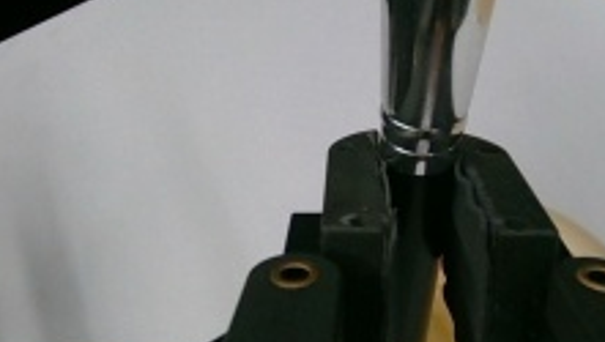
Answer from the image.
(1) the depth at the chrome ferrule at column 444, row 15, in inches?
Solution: roughly 2.9 in
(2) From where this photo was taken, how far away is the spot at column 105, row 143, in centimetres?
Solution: roughly 36.0 cm
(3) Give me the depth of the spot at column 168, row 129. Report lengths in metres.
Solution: roughly 0.353 m
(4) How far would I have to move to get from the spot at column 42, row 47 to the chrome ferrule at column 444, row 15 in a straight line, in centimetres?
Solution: roughly 40.6 cm
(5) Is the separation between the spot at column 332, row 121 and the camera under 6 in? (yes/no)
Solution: no
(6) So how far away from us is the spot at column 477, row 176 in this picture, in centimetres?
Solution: roughly 8.5 cm
